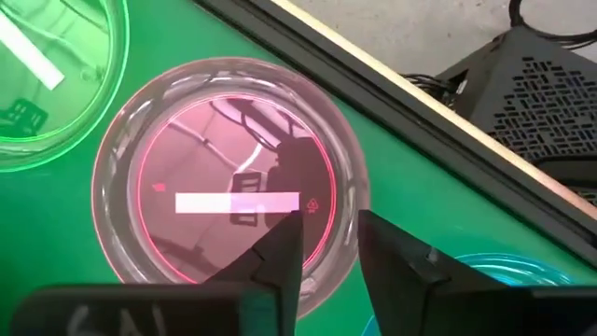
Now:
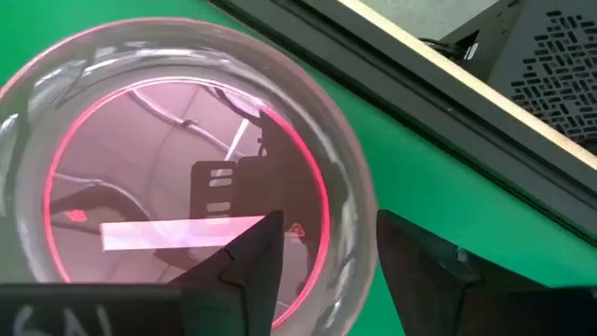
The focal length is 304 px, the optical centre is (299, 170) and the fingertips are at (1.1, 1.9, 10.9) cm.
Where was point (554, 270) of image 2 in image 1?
[504, 248]
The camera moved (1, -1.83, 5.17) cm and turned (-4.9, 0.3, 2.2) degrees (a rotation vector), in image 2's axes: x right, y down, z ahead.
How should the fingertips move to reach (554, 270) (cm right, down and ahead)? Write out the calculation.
Match in image 1: (504, 248)
Lens distortion: small
Corrected for the turn = (504, 248) rotated by (4.9, -0.3, -2.2) degrees = (501, 213)
Disparity in y = 213 − 270 = -57 px
Pixels from centre = 213 − 170 = 43 px
Depth = (focal length × move down − pixels from centre × move ahead) ÷ disparity = (304 × (-1.83) − 43 × 5.17) ÷ (-57) = (-556.32 − 222.31) ÷ (-57) = -778.63 ÷ (-57) = 13.7 cm
Right of the camera ≈ 11.7 cm
Down from the camera ≈ 4.5 cm
From the fingertips = (right, down, depth) − fingertips = (11.7, 4.5, 13.7) − (1.1, 1.9, 10.9) = (10.6, 2.6, 2.8) cm
Between the fingers? no
